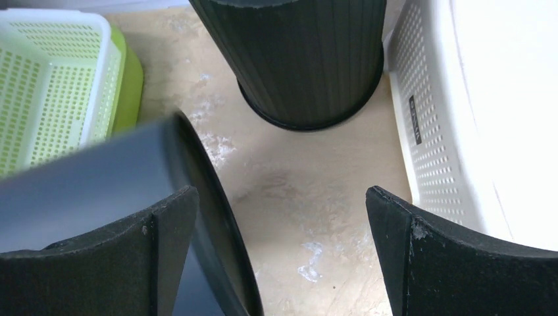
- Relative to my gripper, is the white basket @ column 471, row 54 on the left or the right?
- Right, as far as I can tell.
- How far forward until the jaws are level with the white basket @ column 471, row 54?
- 138 millimetres forward.
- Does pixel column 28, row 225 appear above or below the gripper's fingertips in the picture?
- In the picture, pixel column 28, row 225 is below the gripper's fingertips.
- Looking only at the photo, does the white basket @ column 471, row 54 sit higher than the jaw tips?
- Yes.
